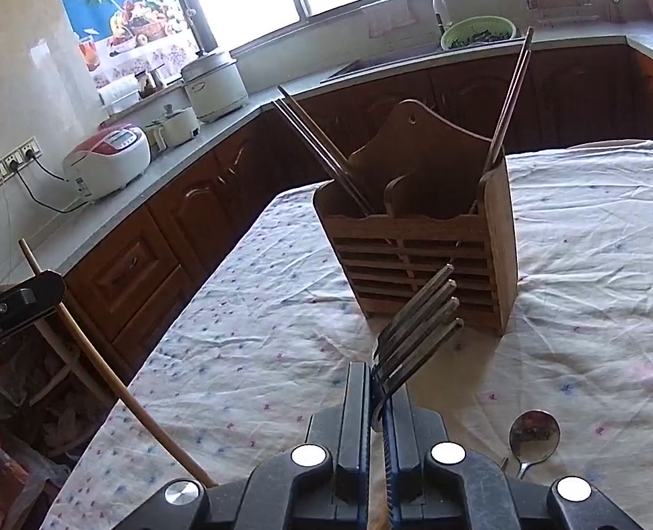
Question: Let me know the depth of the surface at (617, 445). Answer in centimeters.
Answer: It's about 20.2 cm away.

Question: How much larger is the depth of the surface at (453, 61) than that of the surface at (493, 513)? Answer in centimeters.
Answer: 118.7 cm, approximately.

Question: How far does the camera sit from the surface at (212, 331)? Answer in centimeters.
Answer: About 49.0 cm.

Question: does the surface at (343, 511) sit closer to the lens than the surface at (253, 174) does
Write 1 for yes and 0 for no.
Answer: 1

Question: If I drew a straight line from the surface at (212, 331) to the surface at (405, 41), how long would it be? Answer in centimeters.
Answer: Just about 177.1 cm.

